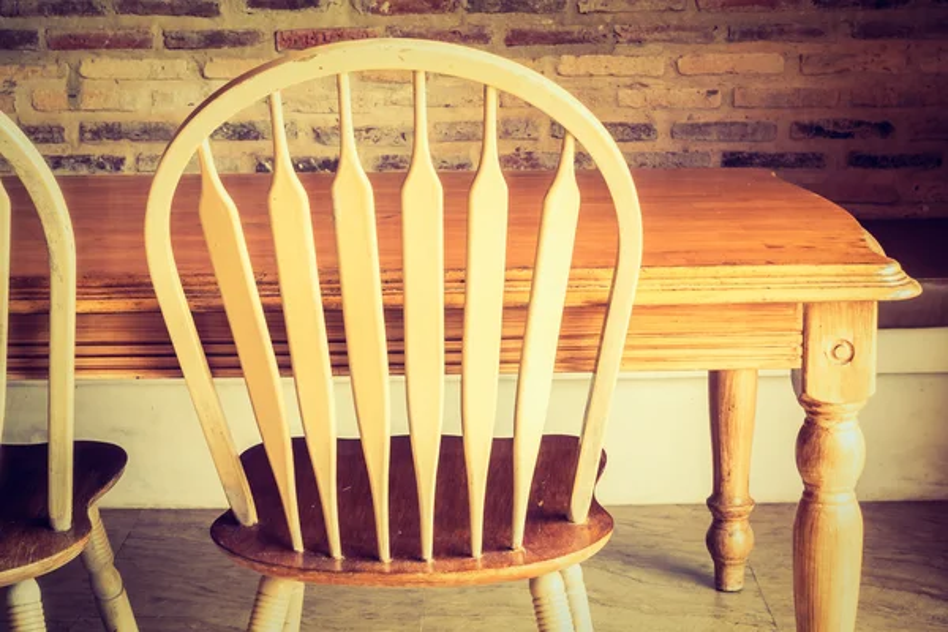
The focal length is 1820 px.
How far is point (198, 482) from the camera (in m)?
3.15
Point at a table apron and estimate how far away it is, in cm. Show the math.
Pixel: (579, 342)
Edge pixels: (10, 348), (800, 335)
Span in pixels = √((800 − 10)² + (348 − 335)²) = 790 px
Physical span ≈ 89.1 cm
Distance from the camera = focal length × physical span / span in pixels = 1820 × 89.1 / 790 = 205.3 cm
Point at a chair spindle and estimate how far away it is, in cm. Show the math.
Pixel: (361, 312)
Edge pixels: (342, 75), (384, 558)
Span in pixels = √((384 − 342)² + (558 − 75)²) = 485 px
Physical span ≈ 48.7 cm
Distance from the camera = focal length × physical span / span in pixels = 1820 × 48.7 / 485 = 182.8 cm
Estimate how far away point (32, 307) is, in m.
1.99
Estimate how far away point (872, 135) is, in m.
3.28
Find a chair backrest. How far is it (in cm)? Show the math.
Pixel: (416, 291)
Edge pixels: (240, 78), (572, 519)
Span in pixels = √((572 − 240)² + (519 − 78)²) = 552 px
Physical span ≈ 55.5 cm
Distance from the camera = focal length × physical span / span in pixels = 1820 × 55.5 / 552 = 183.0 cm
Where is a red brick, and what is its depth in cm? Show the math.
Pixel: (857, 60)
Edge pixels: (800, 65), (907, 59)
Span in pixels = √((907 − 800)² + (65 − 59)²) = 107 px
Physical span ≈ 19.1 cm
Distance from the camera = focal length × physical span / span in pixels = 1820 × 19.1 / 107 = 324.9 cm
